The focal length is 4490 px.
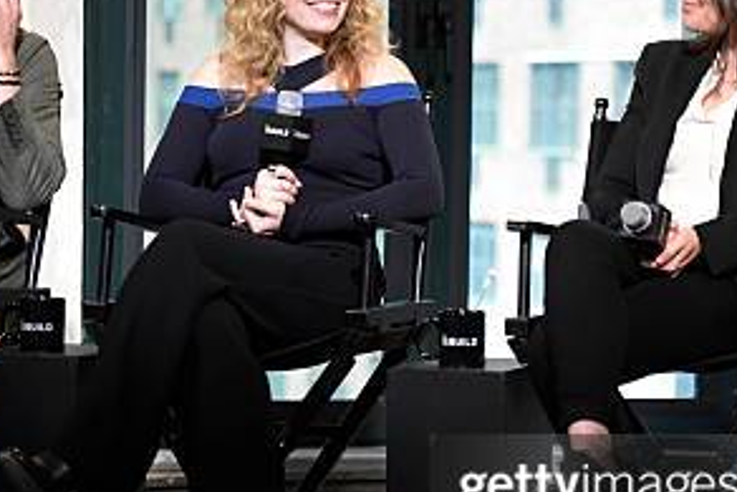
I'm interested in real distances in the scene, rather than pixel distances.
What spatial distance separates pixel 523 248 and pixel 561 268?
478 mm

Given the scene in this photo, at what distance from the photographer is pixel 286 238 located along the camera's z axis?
8053 mm

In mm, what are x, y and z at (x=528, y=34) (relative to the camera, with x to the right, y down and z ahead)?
(374, -495, 10509)

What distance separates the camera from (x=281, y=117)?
788 cm

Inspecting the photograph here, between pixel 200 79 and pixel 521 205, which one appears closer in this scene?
pixel 200 79

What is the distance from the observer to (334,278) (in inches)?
304

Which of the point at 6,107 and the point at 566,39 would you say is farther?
the point at 566,39

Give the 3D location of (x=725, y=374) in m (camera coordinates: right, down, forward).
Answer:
(0.86, 0.31, 10.77)

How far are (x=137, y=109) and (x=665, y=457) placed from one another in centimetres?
300

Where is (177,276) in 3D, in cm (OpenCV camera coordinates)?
(-31, 5, 731)

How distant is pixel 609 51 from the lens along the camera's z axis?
10.7 meters

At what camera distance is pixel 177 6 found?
1006 cm

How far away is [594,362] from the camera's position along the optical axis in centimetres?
698

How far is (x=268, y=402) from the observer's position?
23.8ft

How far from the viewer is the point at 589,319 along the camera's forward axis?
7046 millimetres

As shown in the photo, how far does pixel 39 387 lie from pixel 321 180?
844mm

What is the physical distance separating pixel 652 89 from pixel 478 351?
2.92 ft

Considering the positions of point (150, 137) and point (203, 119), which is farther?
point (150, 137)

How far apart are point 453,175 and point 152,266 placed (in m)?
3.09

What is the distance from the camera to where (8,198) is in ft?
26.9

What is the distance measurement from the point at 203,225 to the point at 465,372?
0.57m
